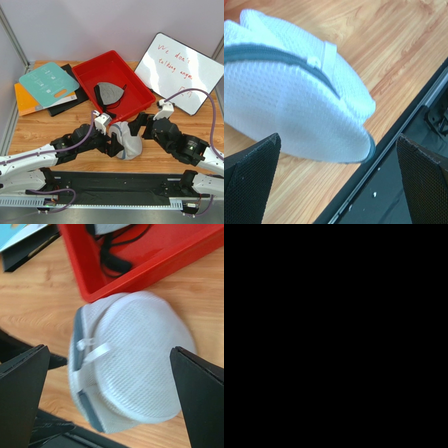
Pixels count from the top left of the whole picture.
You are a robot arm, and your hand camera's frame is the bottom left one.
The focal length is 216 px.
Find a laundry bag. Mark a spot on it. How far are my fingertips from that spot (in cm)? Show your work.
Where the fingertips would meet: at (108, 352), depth ≈ 14.9 cm
Laundry bag: at (134, 373), depth ≈ 24.8 cm
Ahead = object depth − fingertip depth = 24.8 − 14.9 = 9.9 cm
Right of the fingertips ≈ 2.9 cm
Down from the fingertips ≈ 3.6 cm
Distance = √(ahead² + right² + down²) = √(9.9² + 2.9² + 3.6²) = 10.9 cm
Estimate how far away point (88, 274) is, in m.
0.363
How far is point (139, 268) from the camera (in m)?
0.295
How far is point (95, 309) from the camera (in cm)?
27.1
